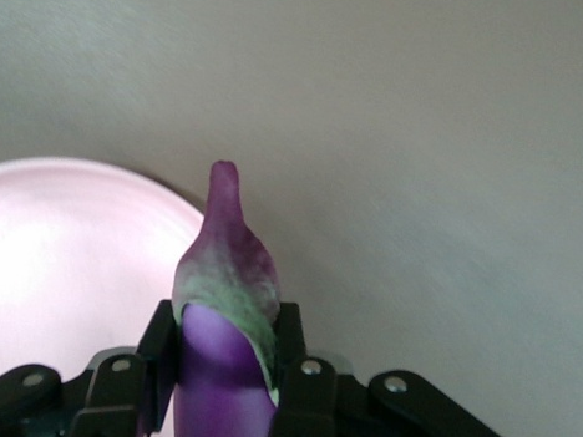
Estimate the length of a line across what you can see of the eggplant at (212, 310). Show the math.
Actual size: about 3.2 cm
Edge pixels: (173, 310), (278, 310)
Size in pixels = 278 - 173 = 105 px
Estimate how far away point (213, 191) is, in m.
0.155
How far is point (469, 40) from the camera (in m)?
0.258
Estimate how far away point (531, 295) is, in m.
0.277
